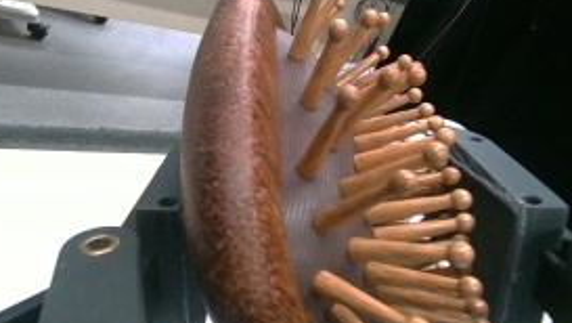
Need depth of the bristle pegs near x=390, y=200 from the camera.
A. 0.172 m
B. 0.090 m
Answer: B
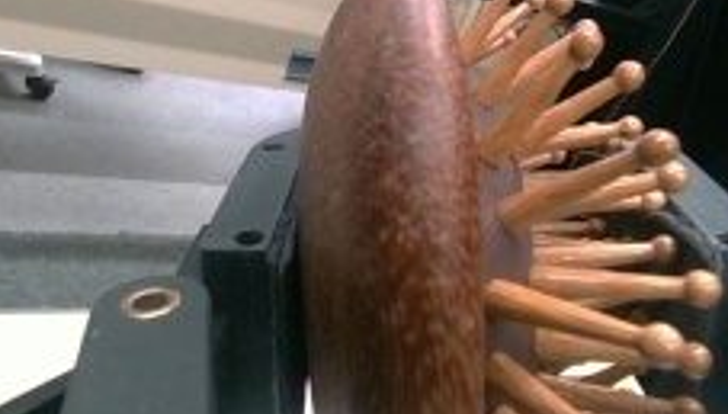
Need depth of the brush near x=396, y=242 from the camera.
A. 0.037 m
B. 0.067 m
Answer: B
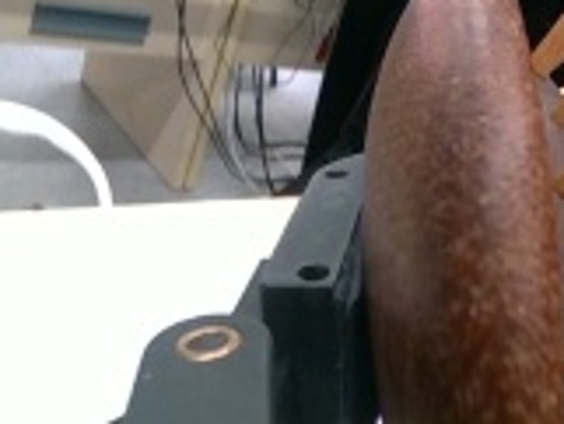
Need depth of the hairbrush near x=467, y=331 from the camera.
A. 0.067 m
B. 0.032 m
Answer: A
